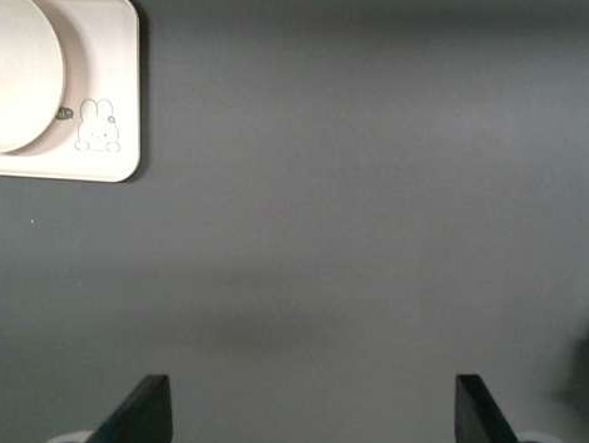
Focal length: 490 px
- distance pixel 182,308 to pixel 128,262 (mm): 90
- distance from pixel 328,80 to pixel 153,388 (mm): 473
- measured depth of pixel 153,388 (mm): 143
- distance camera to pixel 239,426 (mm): 647
